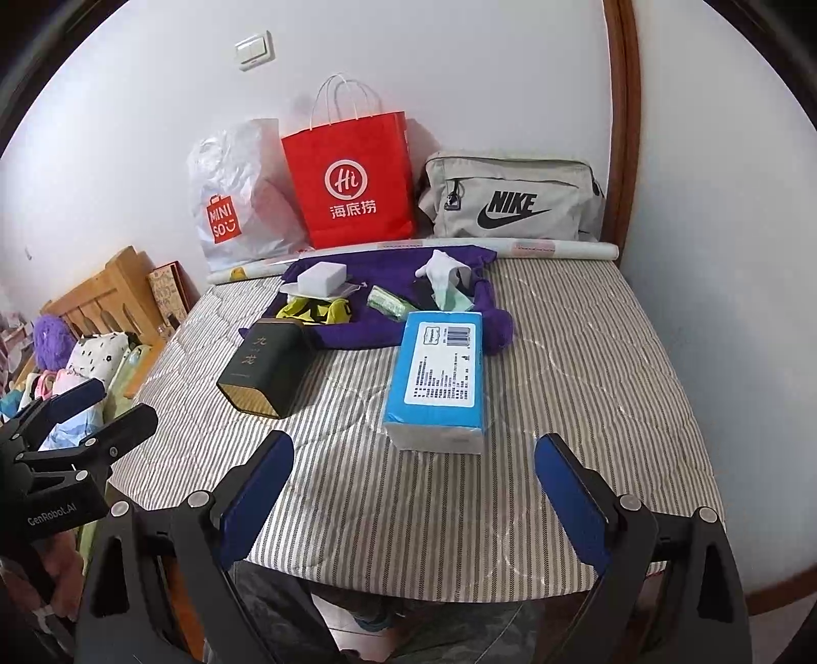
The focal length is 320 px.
**Question:** How does the grey Nike bag at column 511, row 199 compare with the dark green tin at column 266, row 365 in distance from the camera? Select closer or farther.
A) farther
B) closer
**Answer:** A

**Question:** Toward the grey Nike bag at column 511, row 199: must the red paper bag at column 353, row 179 shift left or right in the frame?
A) left
B) right
**Answer:** B

**Question:** In this photo, with respect to the white Miniso plastic bag at column 230, row 199, does the grey Nike bag at column 511, row 199 appear left or right?
A) left
B) right
**Answer:** B

**Question:** Where the white Miniso plastic bag at column 230, row 199 currently is, that's where the blue tissue pack at column 442, row 373 should go; what's the move in the camera's left/right, up/down and forward/back directions?
A) right: 40cm, up: 32cm, forward: 20cm
B) left: 40cm, up: 32cm, forward: 20cm
C) left: 40cm, down: 32cm, forward: 20cm
D) right: 40cm, down: 32cm, forward: 20cm
**Answer:** B

**Question:** Which way must the dark green tin at column 266, row 365 move to be centred horizontally in the photo, right or left?
A) left
B) right
**Answer:** B

**Question:** To head to the grey Nike bag at column 511, row 199, should the dark green tin at column 266, row 365 move down or up in the image?
A) down
B) up
**Answer:** B

